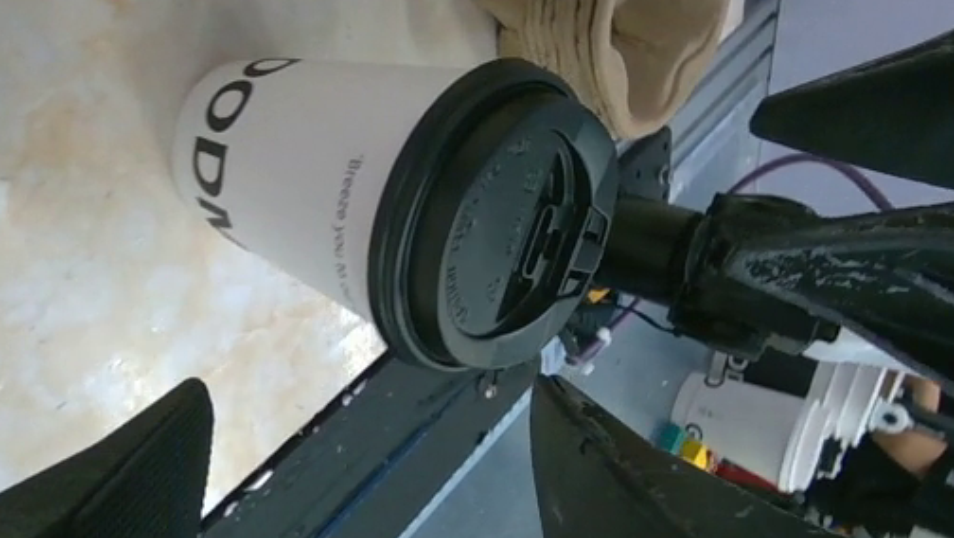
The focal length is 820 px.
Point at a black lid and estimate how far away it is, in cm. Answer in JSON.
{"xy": [506, 175], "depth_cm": 20.7}
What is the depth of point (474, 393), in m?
0.479
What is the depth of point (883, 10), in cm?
64.0
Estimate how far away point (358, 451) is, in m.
0.414
